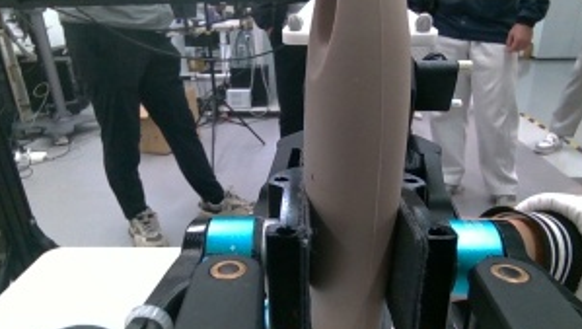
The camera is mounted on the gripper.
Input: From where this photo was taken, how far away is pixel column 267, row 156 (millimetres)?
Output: ~2809 mm.
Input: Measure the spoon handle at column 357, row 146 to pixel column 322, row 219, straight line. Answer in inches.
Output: ~0.9 in.
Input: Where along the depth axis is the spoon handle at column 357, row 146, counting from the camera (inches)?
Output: ~3.1 in.
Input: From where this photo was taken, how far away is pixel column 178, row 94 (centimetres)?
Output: ~167.4 cm.
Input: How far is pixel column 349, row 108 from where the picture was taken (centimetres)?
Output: ~7.7 cm.
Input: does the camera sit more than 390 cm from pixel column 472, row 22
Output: No.
